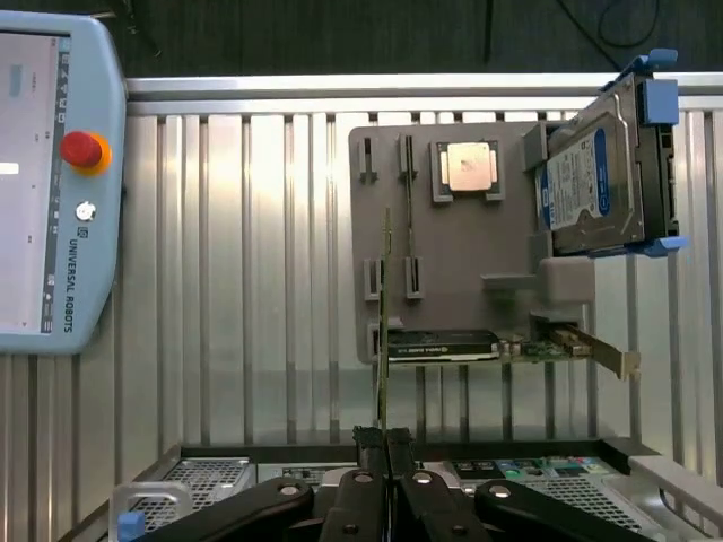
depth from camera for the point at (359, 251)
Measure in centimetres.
40.5 cm, roughly.

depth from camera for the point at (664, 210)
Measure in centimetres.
25.8 cm, roughly.

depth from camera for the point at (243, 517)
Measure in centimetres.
8.7 cm, roughly.

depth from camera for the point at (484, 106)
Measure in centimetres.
41.8 cm, roughly.

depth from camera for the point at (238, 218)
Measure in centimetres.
41.2 cm, roughly.

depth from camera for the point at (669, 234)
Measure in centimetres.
26.0 cm, roughly.

